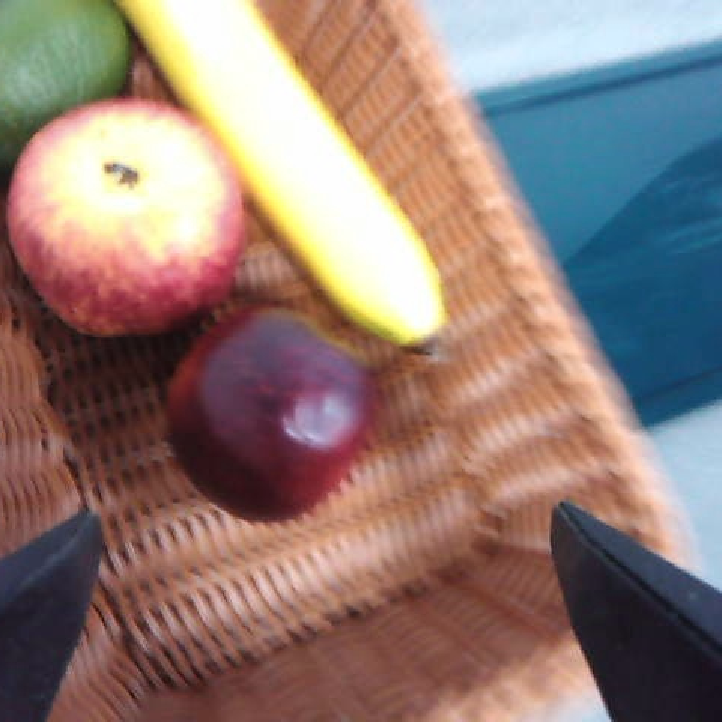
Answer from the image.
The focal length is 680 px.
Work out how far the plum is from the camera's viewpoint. It's about 184 mm away.
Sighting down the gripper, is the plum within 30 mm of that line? yes
